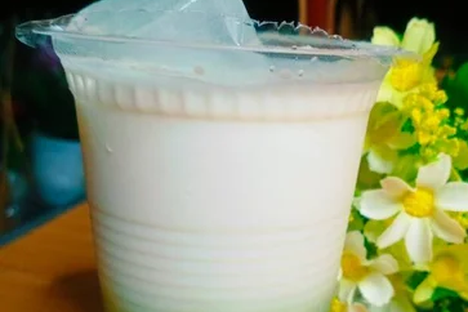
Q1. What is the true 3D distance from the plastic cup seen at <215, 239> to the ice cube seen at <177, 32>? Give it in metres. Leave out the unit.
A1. 0.057

